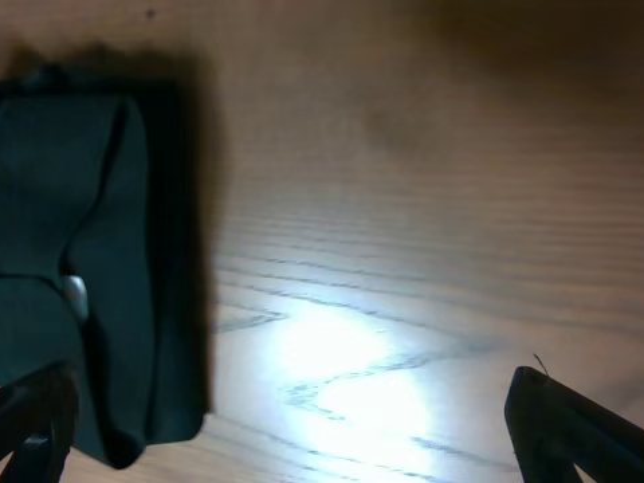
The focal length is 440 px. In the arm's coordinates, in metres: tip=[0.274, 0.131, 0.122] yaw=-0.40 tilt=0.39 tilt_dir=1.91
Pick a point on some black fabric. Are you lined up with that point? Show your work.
Black fabric: at (59, 188)
Where the gripper would land: (364, 271)
Gap right in the image ≈ -0.150 m
Gap up in the image ≈ 0.042 m
Image right, in the arm's axes = (cos(yaw), sin(yaw)) = (cos(-0.40), sin(-0.40)) = (0.921, -0.389)
Image up, in the arm's axes = (-sin(yaw), cos(yaw)) = (0.389, 0.921)
Move = gap right × image right + gap up × image up = -0.150 × (0.921, -0.389) + 0.042 × (0.389, 0.921) = (-0.122, 0.097) m
Target = tip + move = (0.274, 0.131) + (-0.122, 0.097) = (0.152, 0.228) m
Distance to move = √((-0.122)² + 0.097²) = 0.156 m
Lined up (within 0.02 m)? 0.156 ≥ 0.02, so no
